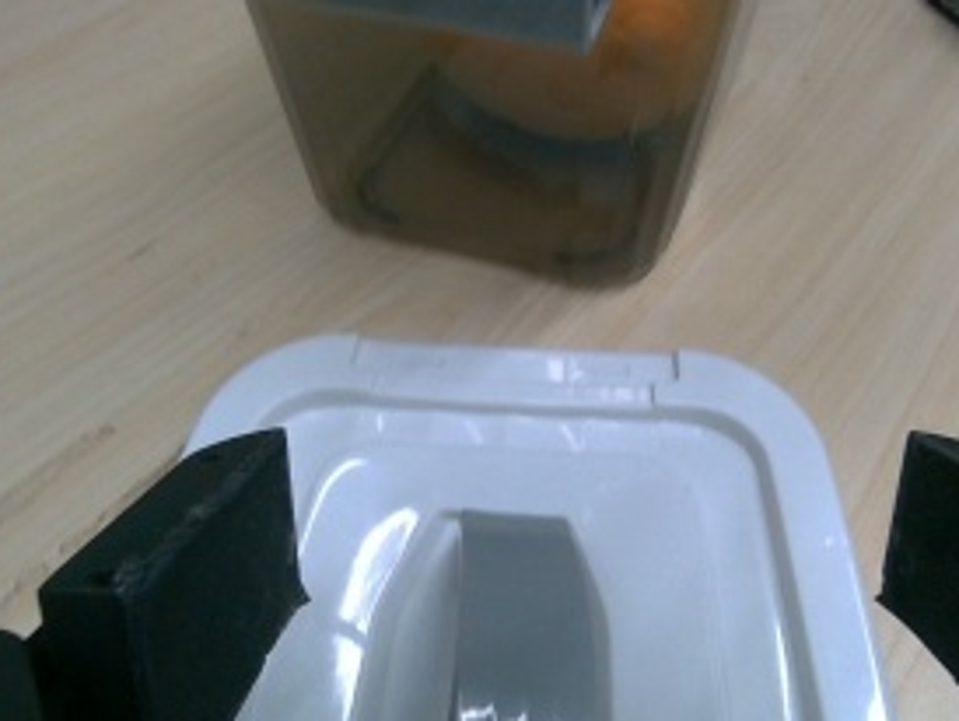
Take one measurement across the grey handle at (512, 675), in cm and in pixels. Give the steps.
True size ≈ 2.7 cm
Endpoints: (453, 675), (607, 675)
Apparent size = 607 − 453 = 154 px
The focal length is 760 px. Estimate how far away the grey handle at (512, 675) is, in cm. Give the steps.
Depth = focal length × true size / apparent size = 760 × 2.7 / 154 = 13.3 cm
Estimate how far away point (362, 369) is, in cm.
21.8
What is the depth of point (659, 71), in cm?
18.6
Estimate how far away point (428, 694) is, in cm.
17.0
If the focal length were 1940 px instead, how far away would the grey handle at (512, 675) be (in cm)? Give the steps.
Depth = focal length × true size / apparent size = 1940 × 2.7 / 154 = 34.0 cm
